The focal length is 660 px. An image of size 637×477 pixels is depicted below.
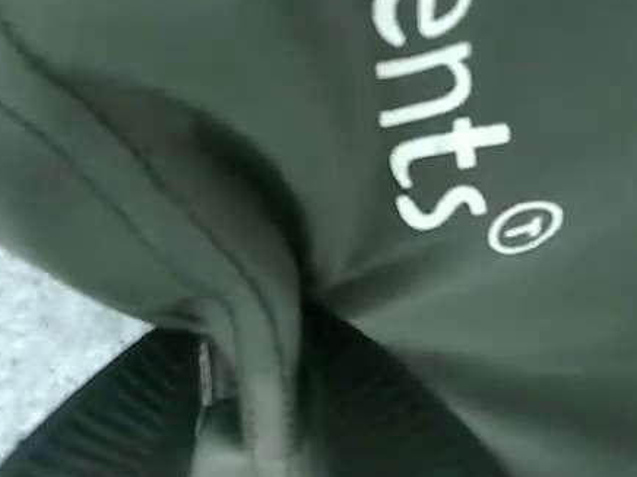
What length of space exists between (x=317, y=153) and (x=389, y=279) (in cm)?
2.9

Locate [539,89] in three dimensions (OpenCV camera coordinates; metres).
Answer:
(0.031, -0.021, 0.093)

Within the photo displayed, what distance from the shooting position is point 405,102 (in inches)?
3.64

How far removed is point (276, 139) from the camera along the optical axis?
9.2cm

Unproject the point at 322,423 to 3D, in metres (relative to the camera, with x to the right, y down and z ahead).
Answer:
(0.000, 0.027, 0.099)

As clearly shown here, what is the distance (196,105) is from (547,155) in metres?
0.052

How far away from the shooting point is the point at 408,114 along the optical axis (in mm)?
94

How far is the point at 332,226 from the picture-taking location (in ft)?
0.339

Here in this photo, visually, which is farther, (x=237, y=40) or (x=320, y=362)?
(x=320, y=362)

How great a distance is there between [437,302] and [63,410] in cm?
6.3

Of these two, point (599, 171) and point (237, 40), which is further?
point (599, 171)

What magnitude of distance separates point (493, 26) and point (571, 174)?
0.028 meters

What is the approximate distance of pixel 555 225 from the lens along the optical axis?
0.356ft

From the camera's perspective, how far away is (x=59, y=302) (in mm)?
110

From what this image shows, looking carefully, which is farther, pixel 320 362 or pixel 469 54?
pixel 320 362

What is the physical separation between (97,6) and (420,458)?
7.1 cm

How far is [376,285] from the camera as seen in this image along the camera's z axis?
114mm

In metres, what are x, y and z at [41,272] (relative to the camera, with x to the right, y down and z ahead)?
(-0.045, 0.006, 0.106)

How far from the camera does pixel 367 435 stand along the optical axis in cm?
9.6

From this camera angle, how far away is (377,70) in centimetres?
8.9

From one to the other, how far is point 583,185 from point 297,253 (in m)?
0.046
